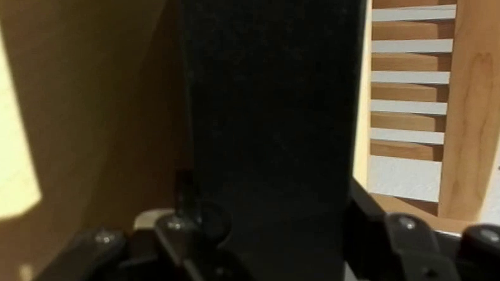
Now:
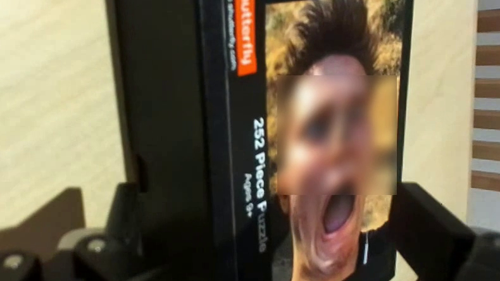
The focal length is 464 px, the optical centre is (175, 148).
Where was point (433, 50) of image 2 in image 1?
hidden
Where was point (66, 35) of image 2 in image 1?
out of view
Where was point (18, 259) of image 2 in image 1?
on the gripper
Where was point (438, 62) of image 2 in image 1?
hidden
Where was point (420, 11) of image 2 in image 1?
out of view
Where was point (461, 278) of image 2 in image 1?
on the gripper
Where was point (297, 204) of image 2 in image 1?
hidden
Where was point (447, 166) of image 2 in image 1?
hidden
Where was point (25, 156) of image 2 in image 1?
out of view
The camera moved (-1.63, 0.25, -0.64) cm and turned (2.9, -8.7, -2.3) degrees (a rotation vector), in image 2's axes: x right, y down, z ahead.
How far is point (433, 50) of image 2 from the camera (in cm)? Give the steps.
Match in image 1: hidden, so can't triangulate
Depth by eye: about 37.4 cm
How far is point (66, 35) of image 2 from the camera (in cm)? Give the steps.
Match in image 1: out of view, so can't triangulate
Depth by eye: about 16.7 cm
